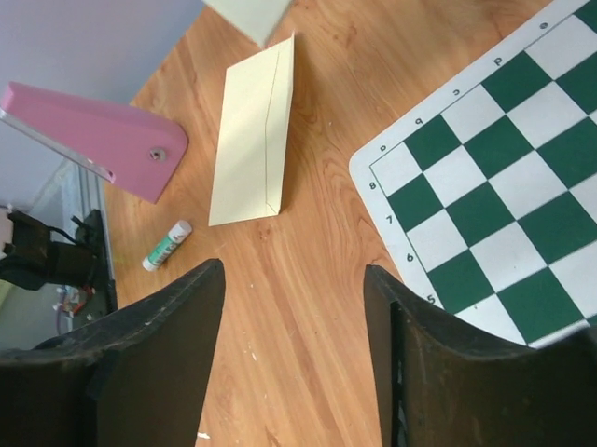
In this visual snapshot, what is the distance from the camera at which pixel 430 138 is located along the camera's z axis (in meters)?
0.330

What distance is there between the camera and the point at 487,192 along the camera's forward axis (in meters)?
0.291

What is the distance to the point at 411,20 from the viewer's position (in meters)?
0.371

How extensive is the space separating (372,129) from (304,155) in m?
0.079

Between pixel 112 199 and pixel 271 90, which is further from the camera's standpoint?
pixel 112 199

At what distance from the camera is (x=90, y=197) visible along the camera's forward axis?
2.320 feet

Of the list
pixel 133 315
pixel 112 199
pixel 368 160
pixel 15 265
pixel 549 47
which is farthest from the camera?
pixel 112 199

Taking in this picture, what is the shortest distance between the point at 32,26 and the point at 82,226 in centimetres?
31.6

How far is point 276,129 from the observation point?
451 millimetres

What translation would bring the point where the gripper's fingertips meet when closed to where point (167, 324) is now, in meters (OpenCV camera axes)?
(-0.028, 0.006, -0.058)

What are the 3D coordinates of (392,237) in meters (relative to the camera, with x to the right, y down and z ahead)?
(0.078, 0.011, 0.330)

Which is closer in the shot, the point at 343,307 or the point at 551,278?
the point at 551,278

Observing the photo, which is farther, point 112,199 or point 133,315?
point 112,199

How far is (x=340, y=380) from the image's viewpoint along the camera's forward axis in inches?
12.97

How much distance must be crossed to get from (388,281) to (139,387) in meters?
0.071

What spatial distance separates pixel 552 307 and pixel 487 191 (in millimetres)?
91

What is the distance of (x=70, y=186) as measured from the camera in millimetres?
775

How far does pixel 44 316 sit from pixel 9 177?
0.314 m

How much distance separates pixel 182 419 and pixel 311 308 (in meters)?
0.270

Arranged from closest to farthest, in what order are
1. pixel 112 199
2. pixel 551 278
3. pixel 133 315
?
1. pixel 133 315
2. pixel 551 278
3. pixel 112 199

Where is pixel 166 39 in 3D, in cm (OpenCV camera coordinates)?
(-23.0, -32.2, 69.9)

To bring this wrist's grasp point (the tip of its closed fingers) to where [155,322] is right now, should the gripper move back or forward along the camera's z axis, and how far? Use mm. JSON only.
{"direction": "back", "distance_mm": 58}

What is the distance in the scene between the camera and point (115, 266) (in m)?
0.602

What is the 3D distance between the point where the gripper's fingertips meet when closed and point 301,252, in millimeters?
238

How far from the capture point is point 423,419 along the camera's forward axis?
0.236 ft

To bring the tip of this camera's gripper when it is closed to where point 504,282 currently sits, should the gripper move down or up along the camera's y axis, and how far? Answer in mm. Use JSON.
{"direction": "down", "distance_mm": 23}

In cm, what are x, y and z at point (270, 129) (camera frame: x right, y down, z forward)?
(-3.2, -10.7, 45.8)
